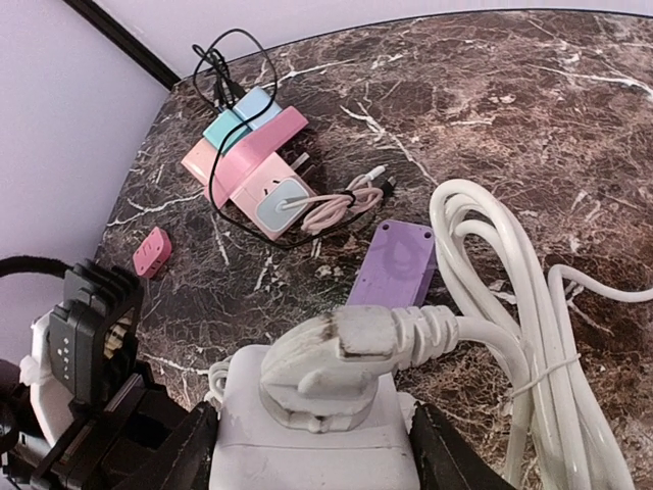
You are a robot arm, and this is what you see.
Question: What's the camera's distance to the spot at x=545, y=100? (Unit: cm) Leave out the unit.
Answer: 27.8

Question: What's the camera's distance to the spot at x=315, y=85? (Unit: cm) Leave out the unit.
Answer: 43.8

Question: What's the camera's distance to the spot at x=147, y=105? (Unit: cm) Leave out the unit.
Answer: 67.8

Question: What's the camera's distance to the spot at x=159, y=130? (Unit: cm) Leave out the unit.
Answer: 62.0

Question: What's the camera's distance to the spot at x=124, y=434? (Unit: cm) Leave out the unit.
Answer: 12.8

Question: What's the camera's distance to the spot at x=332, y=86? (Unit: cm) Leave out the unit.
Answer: 42.2

